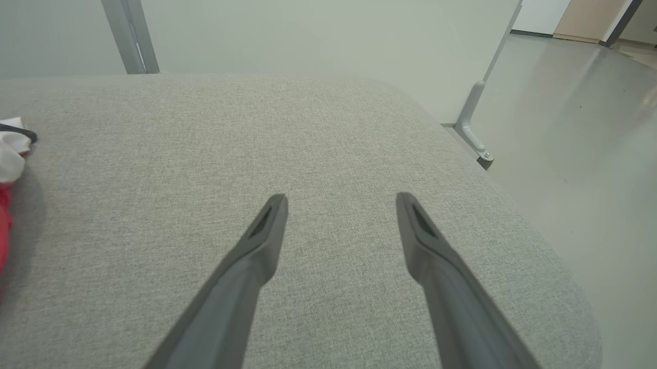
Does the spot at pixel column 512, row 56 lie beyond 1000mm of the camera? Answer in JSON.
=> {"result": true}
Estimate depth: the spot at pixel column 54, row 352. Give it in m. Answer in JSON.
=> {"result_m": 0.141}
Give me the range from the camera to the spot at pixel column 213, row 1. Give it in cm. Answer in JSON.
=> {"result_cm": 53.5}
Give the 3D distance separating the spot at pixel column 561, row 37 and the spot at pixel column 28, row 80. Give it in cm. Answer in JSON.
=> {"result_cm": 424.8}
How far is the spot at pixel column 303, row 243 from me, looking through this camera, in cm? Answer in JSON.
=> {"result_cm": 20.8}
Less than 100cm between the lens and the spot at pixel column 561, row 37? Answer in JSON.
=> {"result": false}
